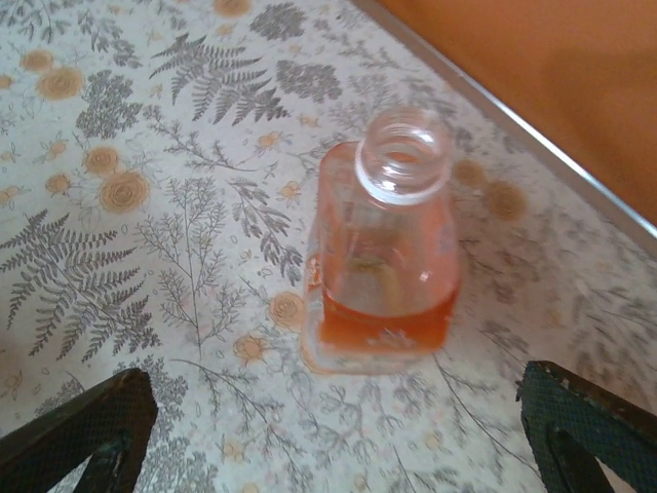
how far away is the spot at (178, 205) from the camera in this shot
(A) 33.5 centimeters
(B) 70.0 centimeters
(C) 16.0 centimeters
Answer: A
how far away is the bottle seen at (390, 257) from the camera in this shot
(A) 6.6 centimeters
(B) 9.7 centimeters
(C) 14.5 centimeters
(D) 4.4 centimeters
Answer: C
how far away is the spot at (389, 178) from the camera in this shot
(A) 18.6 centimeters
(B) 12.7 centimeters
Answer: B
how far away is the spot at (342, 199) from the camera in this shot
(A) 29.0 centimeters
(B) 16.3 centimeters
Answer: B
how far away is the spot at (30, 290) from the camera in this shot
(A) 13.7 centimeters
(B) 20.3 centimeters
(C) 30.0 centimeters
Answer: C
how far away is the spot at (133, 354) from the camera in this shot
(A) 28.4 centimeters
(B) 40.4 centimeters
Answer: A
